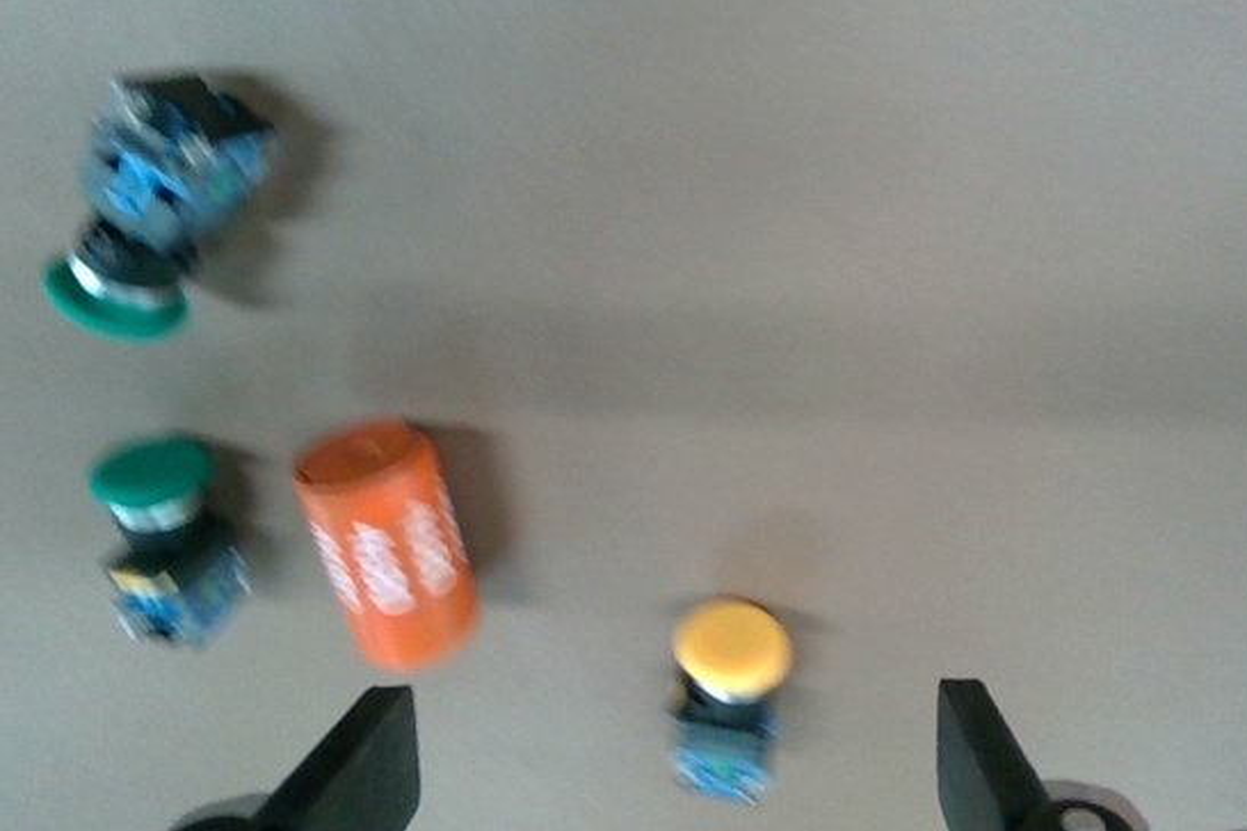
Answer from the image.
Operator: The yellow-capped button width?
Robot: Best guess: 39 mm.
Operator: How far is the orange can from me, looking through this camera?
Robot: 288 mm or so.
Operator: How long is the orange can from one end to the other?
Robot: Probably 89 mm.
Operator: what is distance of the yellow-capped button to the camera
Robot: Roughly 314 mm from the viewpoint.
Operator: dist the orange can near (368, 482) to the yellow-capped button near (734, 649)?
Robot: They're about 137 mm apart.
